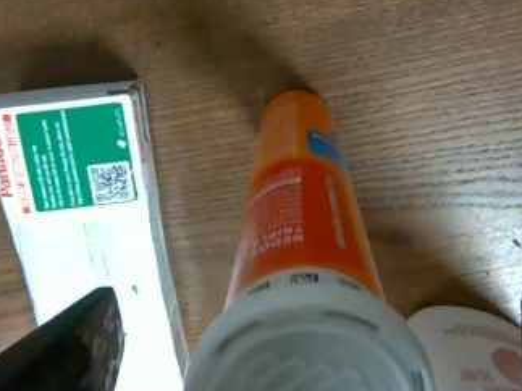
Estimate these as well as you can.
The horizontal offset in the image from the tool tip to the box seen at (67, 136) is 0.08 m left.
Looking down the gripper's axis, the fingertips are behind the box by 0.08 m.
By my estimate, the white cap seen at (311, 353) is 0.07 m from the camera.
